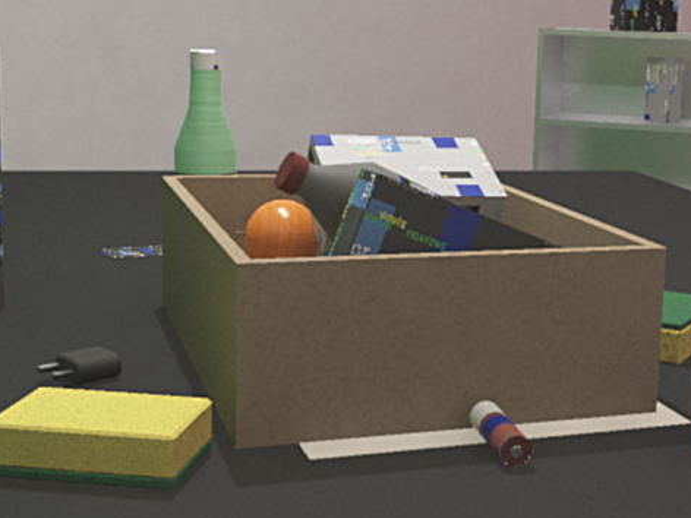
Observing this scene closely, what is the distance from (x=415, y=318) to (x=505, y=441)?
0.343 ft

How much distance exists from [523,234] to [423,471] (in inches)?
7.68

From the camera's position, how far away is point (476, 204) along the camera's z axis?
106.7cm

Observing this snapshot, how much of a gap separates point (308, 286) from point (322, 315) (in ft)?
0.072

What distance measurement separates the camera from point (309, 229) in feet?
3.601

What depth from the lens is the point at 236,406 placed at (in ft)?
2.678

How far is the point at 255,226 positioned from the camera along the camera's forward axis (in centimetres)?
109.8

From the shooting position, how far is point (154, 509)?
0.726m

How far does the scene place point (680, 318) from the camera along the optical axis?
3.378 ft

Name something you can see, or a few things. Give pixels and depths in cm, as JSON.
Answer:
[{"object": "card", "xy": [133, 252], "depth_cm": 143.9}, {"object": "charger", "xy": [84, 366], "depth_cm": 94.9}, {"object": "sponge", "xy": [100, 438], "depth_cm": 75.7}, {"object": "battery", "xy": [501, 433], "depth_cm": 79.4}]

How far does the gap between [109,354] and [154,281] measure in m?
0.335

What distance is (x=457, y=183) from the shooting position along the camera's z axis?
107.4 centimetres

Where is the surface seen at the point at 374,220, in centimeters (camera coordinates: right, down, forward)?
(1.9, -2.6, 85.1)

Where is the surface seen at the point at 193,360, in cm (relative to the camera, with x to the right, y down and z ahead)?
(-11.7, 7.9, 100.3)

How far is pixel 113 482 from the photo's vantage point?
0.760 m
